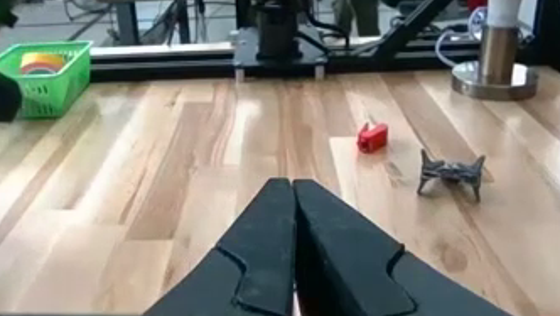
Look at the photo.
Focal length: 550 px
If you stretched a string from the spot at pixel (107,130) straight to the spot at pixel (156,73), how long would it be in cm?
18.7 cm
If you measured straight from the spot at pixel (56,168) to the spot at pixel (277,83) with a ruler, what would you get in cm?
32.3 cm
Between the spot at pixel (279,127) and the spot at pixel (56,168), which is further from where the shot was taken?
the spot at pixel (279,127)
